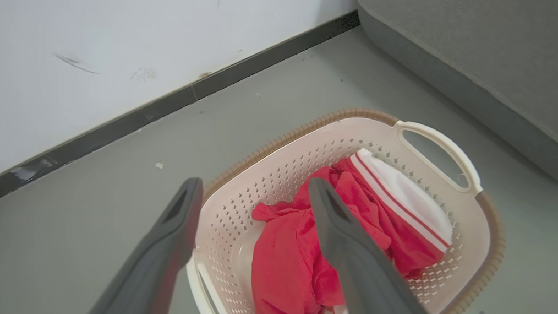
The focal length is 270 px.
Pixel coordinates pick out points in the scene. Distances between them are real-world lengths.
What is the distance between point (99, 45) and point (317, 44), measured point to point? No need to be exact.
~0.45 m
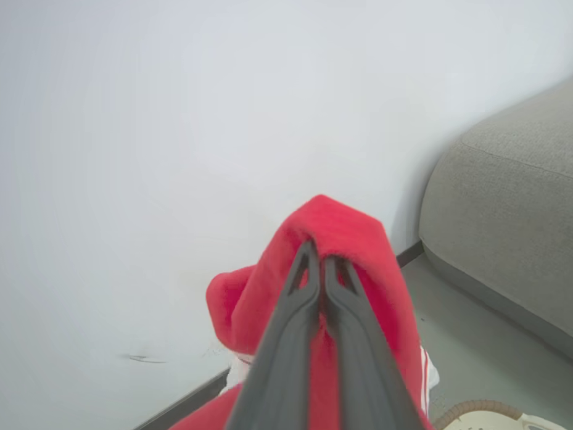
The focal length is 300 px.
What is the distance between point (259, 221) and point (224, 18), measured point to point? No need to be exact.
~0.23 m
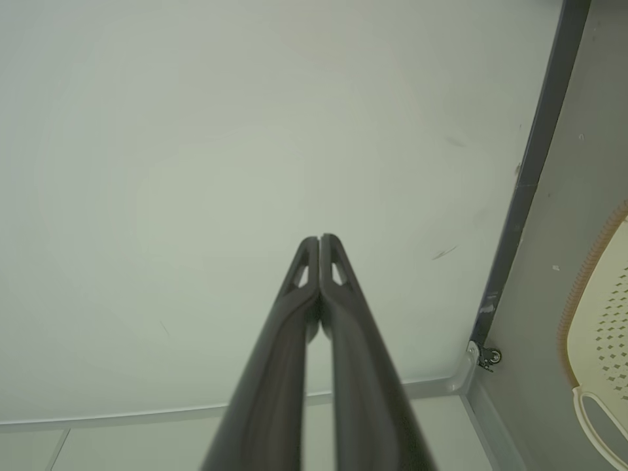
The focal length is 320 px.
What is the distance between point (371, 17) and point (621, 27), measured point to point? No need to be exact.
~0.34 m
